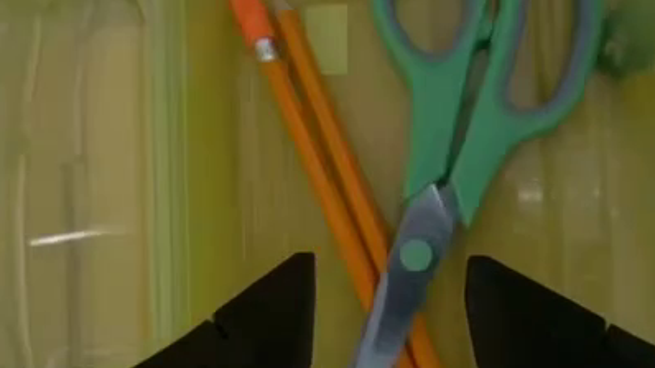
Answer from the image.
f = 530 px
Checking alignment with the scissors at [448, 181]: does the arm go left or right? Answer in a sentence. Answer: From the hand's current position, the scissors at [448, 181] are to the right.
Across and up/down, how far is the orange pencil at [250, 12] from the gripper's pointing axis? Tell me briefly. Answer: Shift 4.5 centimetres left and 5.1 centimetres up.
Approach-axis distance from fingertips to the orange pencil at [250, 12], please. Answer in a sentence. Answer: Along where the gripper points, the separation between its tips and the orange pencil at [250, 12] is 9.5 centimetres.
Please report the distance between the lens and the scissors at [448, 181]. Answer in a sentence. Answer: The distance between the lens and the scissors at [448, 181] is 16.9 centimetres.
